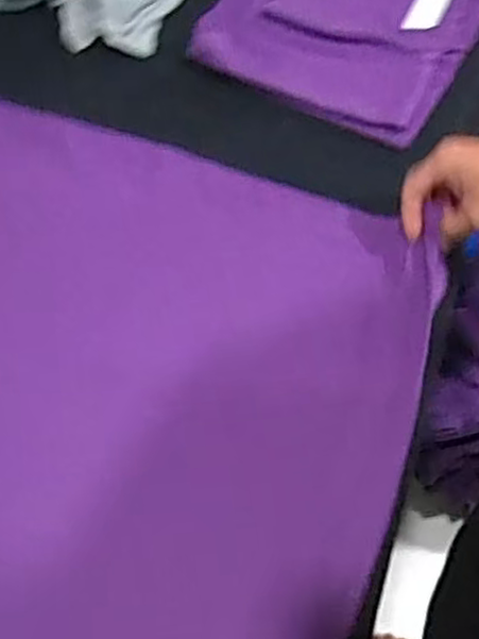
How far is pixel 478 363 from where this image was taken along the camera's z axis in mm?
1035

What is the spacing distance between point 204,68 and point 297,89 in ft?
0.339

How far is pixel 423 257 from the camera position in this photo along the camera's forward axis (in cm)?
68.5

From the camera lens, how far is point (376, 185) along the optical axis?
806mm

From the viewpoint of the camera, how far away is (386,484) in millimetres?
618

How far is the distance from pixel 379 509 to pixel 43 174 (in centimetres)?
43.5

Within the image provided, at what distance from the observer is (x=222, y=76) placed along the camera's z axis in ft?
2.643

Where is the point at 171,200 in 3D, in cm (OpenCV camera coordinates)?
(-6.7, -11.7, 73.9)

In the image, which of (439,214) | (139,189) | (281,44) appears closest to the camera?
(439,214)

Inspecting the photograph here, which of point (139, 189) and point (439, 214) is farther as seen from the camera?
point (139, 189)

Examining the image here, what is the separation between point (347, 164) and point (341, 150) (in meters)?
0.017

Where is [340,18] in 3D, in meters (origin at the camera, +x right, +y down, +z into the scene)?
(0.111, -0.333, 0.837)

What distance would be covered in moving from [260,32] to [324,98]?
0.117m

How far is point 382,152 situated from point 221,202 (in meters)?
0.182

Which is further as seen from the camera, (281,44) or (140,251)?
(281,44)

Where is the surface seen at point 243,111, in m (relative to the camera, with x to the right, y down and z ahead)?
(0.004, -0.227, 0.821)

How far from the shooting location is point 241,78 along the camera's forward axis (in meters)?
0.803

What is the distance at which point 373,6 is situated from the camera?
33.25 inches

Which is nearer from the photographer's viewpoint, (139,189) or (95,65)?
(139,189)

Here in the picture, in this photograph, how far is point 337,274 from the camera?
70.9cm

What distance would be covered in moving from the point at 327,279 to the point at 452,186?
13.9 centimetres

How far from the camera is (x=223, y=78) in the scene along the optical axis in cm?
80.5

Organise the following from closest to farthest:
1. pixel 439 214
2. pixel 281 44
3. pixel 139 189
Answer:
pixel 439 214 < pixel 139 189 < pixel 281 44
